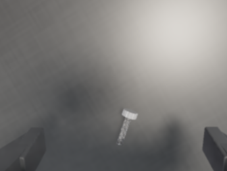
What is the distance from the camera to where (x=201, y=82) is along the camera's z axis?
229 millimetres

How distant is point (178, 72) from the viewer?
23.0 centimetres

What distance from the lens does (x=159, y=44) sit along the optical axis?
0.750 feet

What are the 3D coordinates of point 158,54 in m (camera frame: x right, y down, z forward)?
(0.042, -0.029, 0.230)

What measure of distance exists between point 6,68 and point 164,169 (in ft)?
0.605

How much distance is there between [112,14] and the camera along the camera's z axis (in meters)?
0.230

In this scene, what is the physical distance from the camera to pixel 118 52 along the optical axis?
0.764ft

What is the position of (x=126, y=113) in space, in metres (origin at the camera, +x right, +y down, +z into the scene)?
(0.012, 0.026, 0.225)

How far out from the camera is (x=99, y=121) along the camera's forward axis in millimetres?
242

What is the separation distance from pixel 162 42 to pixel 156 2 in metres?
0.036

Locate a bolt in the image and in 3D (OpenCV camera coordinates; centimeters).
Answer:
(126,122), at (1.3, 3.5, 23.0)

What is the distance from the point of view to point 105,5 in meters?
0.229

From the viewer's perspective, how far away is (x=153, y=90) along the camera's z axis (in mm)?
234

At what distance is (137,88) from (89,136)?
6.8 centimetres
